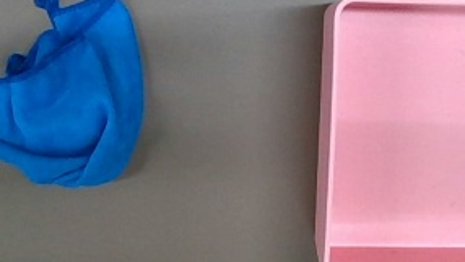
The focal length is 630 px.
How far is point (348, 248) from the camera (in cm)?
57.3
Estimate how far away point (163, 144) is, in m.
0.563
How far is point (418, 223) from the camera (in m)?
0.571
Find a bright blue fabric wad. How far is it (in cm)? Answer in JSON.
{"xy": [60, 119], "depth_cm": 51.2}
